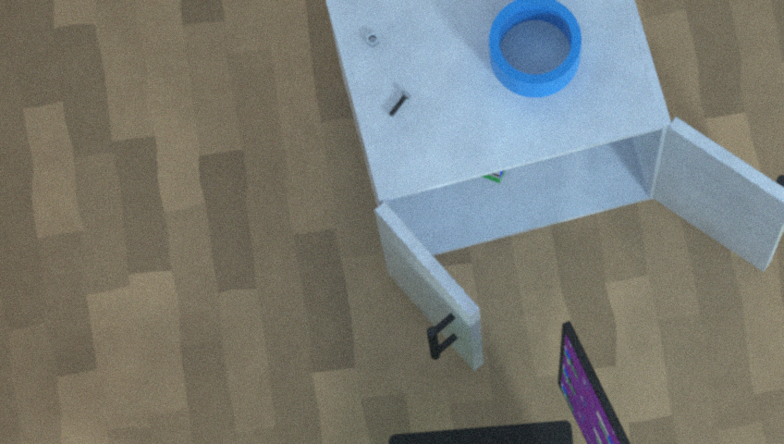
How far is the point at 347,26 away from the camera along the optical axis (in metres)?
2.670

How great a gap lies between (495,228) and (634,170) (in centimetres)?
17.6

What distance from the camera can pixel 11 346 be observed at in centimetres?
290.3

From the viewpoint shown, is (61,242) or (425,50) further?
(61,242)

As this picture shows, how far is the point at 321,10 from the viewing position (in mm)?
2987

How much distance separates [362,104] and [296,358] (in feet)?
1.229

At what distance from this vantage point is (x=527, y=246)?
290.2cm

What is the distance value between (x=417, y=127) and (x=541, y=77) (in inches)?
5.66

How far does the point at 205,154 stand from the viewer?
295.0cm

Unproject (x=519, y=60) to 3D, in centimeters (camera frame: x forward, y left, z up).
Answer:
(265.1, -13.4, 17.1)

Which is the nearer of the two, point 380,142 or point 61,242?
point 380,142

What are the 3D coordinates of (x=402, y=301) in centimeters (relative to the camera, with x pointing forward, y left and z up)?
(289.3, -1.2, -9.1)

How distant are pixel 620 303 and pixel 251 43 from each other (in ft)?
1.766

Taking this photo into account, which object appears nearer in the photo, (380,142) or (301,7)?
(380,142)

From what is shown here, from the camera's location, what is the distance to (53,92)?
297.8 cm

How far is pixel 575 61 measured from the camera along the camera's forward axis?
2597mm

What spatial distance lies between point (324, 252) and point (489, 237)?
193 mm

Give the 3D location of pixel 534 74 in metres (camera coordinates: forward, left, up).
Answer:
(2.646, -0.151, 0.156)

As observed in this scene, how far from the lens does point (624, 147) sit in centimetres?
291.7

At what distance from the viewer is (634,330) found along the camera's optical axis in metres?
2.871

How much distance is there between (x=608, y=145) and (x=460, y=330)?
0.339 m
